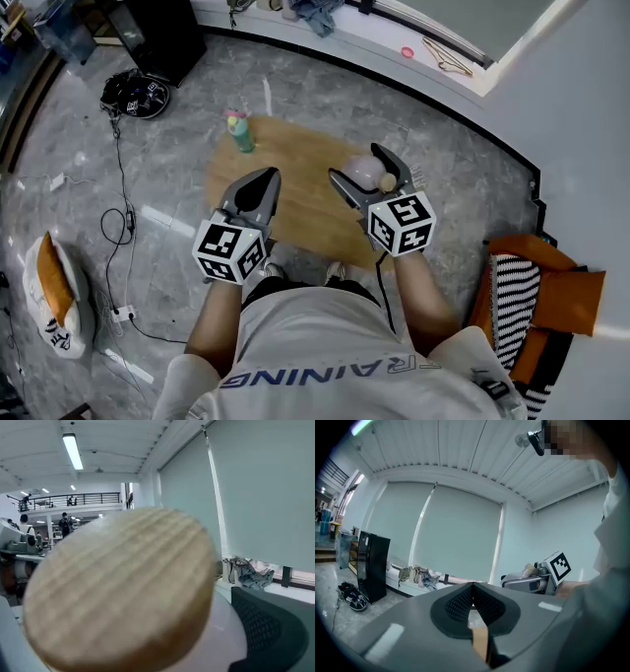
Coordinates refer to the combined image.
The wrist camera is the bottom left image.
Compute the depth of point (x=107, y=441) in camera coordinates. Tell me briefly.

Close to 1.93 m.

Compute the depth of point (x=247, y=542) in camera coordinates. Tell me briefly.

Close to 1.24 m.

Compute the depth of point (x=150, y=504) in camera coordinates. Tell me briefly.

Close to 3.30 m.

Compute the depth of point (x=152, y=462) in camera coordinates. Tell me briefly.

Close to 2.63 m.

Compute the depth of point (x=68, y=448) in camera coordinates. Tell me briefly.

Close to 1.49 m.

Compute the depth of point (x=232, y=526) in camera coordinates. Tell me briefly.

Close to 1.38 m.

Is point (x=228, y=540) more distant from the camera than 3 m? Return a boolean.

False

